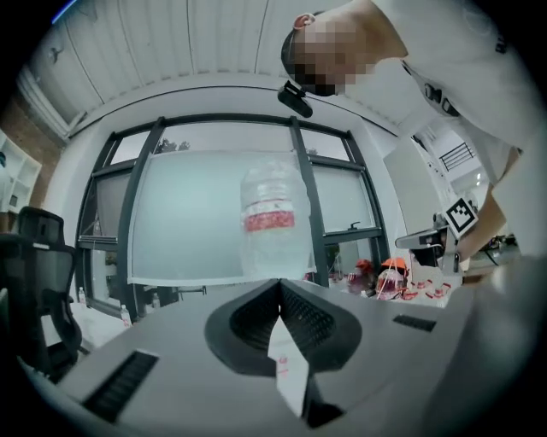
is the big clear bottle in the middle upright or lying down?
upright
Give the 3D distance separating the bottle near [274, 217] and the point at [365, 136].
About 6.1 feet
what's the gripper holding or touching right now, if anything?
it looks like it's holding a clear plastic bottle with a red and white label.
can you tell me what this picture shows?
a fisheye view of a bright room with a clear plastic bottle in front of a black gripper, big dark-framed windows behind it, an office chair on the left and a person in a white shirt leaning in on the right.
